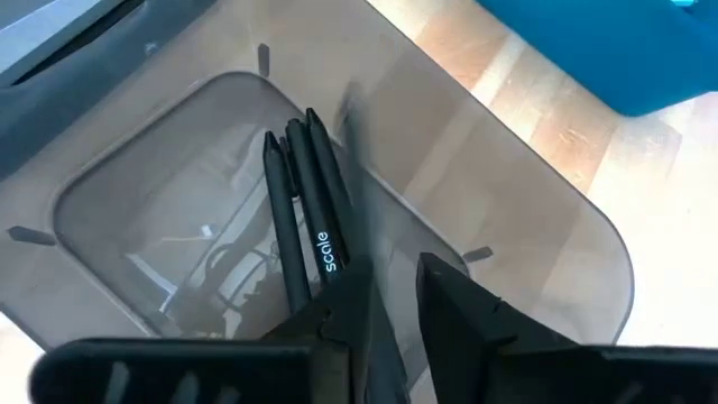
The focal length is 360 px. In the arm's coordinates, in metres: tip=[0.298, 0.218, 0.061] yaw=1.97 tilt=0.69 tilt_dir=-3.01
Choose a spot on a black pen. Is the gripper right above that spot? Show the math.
Black pen: at (275, 164)
Spot straight below the gripper: (354, 289)
Error right in the picture ≈ -0.040 m
Error up in the picture ≈ 0.057 m
Picture right, in the arm's axes = (cos(yaw), sin(yaw)) = (cos(1.97), sin(1.97)) = (-0.389, 0.921)
Picture up, in the arm's axes = (-sin(yaw), cos(yaw)) = (-0.921, -0.389)
Move = error right × picture right + error up × picture up = -0.040 × (-0.389, 0.921) + 0.057 × (-0.921, -0.389) = (-0.037, -0.059) m
Target = tip + move = (0.298, 0.218) + (-0.037, -0.059) = (0.261, 0.159) m
Distance to move = √((-0.037)² + (-0.059)²) = 0.070 m
Lined up (within 0.02 m)? 0.070 ≥ 0.02, so no
